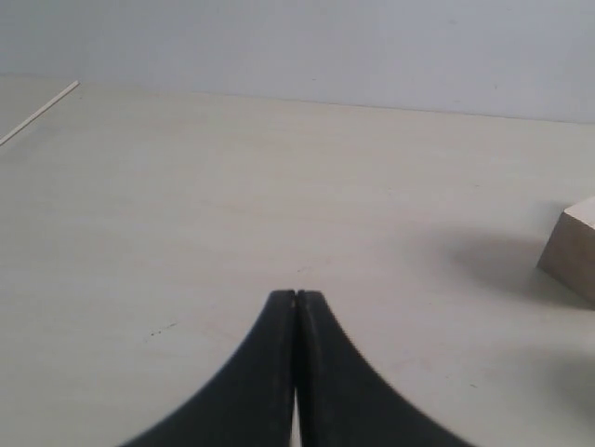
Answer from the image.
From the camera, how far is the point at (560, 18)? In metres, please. about 0.528 m
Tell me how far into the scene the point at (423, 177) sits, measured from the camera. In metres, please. about 0.474 m
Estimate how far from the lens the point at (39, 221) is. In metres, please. about 0.386 m
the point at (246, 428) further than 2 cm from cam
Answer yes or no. yes
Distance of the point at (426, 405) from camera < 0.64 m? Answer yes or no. yes
